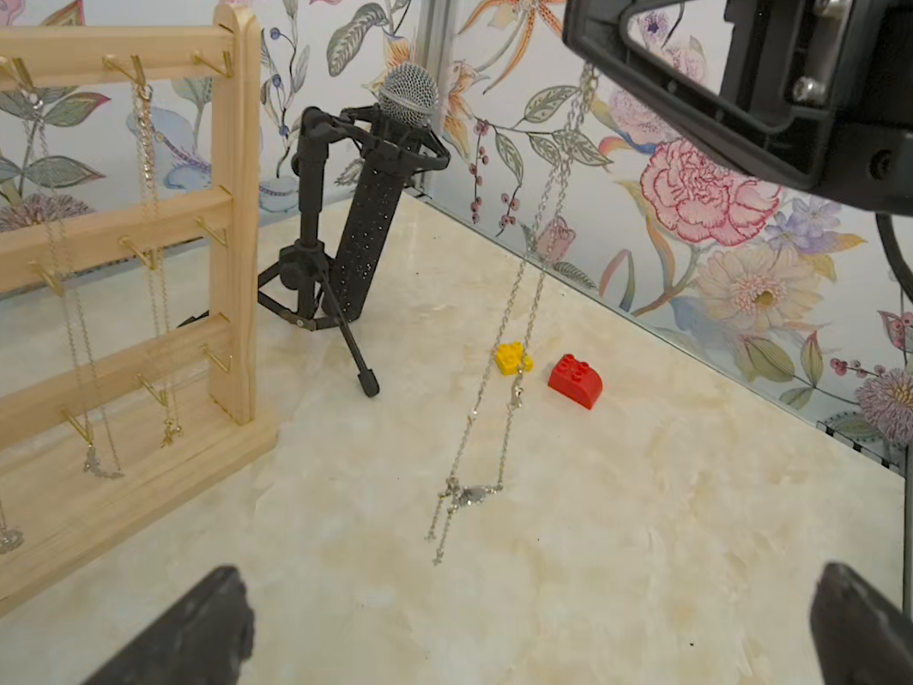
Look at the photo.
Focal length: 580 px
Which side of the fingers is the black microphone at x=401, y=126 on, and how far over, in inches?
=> left 4.3 in
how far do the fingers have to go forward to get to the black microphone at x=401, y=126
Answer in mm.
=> 418 mm
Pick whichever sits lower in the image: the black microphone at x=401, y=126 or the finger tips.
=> the finger tips
